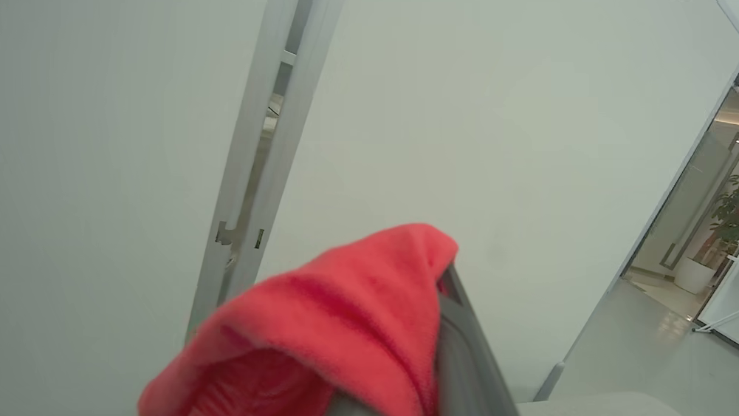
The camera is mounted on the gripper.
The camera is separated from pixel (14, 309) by 52 centimeters.
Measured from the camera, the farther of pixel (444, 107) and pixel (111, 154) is pixel (444, 107).
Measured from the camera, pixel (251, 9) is 48 centimeters away.
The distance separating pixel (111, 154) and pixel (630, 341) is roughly 274 centimeters.
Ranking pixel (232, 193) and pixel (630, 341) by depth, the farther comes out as pixel (630, 341).
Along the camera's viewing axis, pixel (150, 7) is 44 centimeters out.
